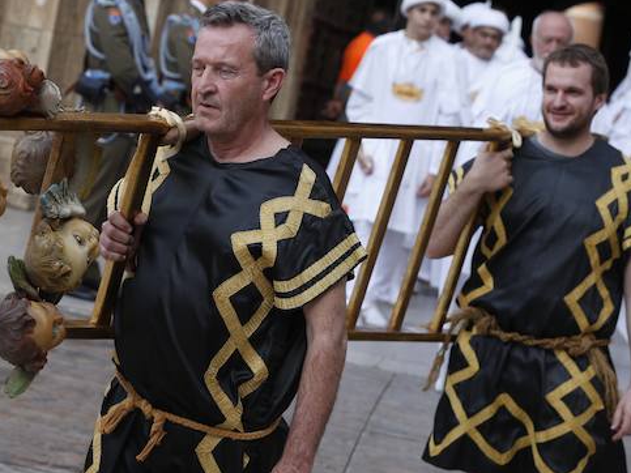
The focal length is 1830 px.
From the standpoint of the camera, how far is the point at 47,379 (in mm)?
7903

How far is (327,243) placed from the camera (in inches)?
149

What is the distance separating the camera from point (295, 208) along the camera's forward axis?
12.4 ft

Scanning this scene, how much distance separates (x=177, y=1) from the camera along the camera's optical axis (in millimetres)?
14393

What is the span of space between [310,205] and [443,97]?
7956 mm

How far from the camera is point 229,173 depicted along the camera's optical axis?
12.5 ft

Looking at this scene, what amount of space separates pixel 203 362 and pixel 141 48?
660 centimetres

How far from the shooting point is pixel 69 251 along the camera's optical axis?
3.77m

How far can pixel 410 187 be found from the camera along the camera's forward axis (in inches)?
473

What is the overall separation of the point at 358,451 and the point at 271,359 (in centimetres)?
374

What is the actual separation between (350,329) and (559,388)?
0.80 metres

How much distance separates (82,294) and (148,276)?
6435 millimetres

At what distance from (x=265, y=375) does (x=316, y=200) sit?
380 mm

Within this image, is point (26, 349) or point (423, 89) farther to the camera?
point (423, 89)

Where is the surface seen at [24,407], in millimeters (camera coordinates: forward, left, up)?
(7456, 1193, -699)

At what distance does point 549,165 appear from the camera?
5.34 m

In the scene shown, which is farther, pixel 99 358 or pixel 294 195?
pixel 99 358

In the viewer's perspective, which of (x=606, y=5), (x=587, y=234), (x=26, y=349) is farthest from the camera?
(x=606, y=5)

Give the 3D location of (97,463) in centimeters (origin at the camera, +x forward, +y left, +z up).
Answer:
(392, 47, -49)

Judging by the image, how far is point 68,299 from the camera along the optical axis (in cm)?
998

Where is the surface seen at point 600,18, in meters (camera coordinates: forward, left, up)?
(9.89, -1.53, 1.17)

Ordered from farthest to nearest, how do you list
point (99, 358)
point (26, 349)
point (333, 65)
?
point (333, 65)
point (99, 358)
point (26, 349)

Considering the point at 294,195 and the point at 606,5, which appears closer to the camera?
the point at 294,195
